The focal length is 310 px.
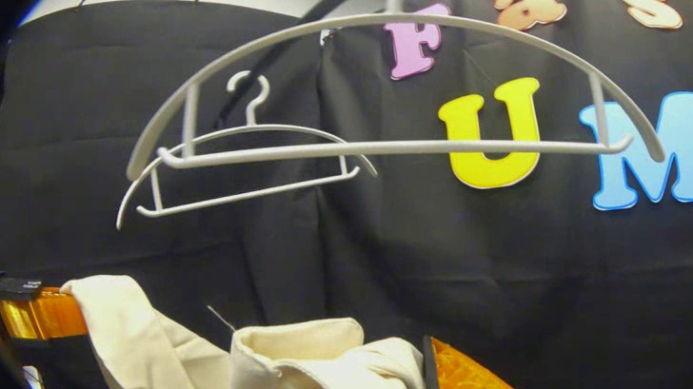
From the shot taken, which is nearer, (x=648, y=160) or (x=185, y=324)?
(x=648, y=160)

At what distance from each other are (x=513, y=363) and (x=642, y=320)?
37.8cm

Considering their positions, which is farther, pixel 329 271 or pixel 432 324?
pixel 329 271

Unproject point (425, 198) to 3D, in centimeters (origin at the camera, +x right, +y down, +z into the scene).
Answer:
(22.6, 1.2, 84.8)

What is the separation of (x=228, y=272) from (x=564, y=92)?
1.25 meters

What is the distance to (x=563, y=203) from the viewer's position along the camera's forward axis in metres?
0.59

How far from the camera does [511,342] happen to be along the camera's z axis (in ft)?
2.05

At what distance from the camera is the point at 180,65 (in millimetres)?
967

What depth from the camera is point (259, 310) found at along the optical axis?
1019 millimetres

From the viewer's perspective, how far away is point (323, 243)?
110.9cm

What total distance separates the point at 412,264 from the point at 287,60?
1.13 m

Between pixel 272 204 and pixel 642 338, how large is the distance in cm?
124.3

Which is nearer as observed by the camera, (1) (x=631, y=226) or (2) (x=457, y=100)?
(1) (x=631, y=226)

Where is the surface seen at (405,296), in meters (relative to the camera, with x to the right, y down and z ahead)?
(0.167, 0.347, 0.854)

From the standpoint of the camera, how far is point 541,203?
24.87 inches

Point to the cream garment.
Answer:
(317, 375)

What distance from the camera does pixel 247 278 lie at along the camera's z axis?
1.04 meters

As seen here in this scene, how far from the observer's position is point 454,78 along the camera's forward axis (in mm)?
890
